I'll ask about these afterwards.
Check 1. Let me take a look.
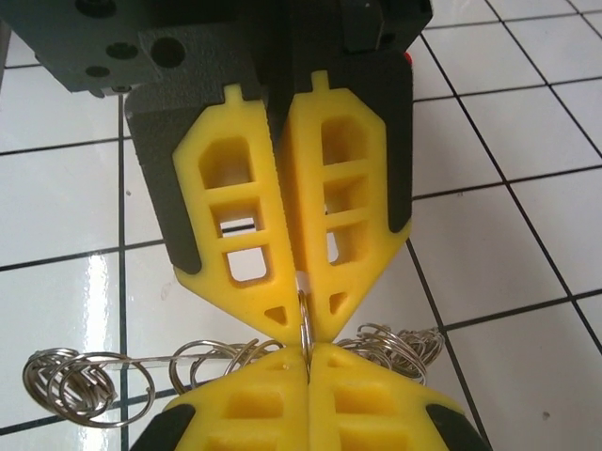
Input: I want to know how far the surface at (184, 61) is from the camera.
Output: 71 millimeters
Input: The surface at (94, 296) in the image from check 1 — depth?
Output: 239 millimeters
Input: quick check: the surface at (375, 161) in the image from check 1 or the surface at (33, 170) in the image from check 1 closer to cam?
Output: the surface at (375, 161) in the image from check 1
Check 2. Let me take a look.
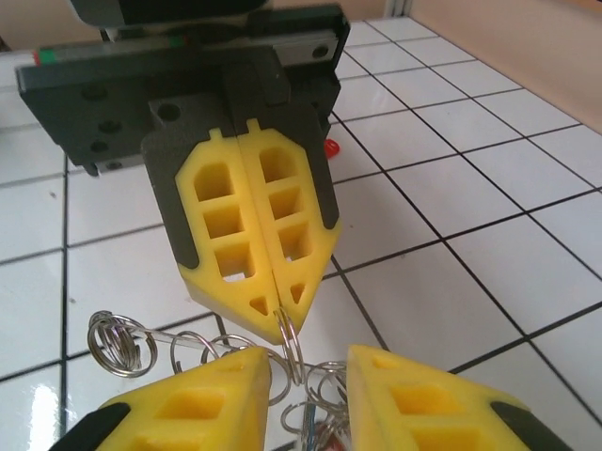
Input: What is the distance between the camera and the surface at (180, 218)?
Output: 102 millimeters
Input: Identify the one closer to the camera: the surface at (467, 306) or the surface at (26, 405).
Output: the surface at (26, 405)
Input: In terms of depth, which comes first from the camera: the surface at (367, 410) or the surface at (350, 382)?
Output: the surface at (367, 410)
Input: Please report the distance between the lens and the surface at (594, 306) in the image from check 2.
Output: 286 millimeters
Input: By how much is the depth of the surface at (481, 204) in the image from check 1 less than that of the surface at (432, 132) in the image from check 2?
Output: 152 millimeters
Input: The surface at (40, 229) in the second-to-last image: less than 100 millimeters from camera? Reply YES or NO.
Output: NO
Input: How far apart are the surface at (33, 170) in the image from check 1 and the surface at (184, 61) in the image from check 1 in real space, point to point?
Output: 278 millimeters
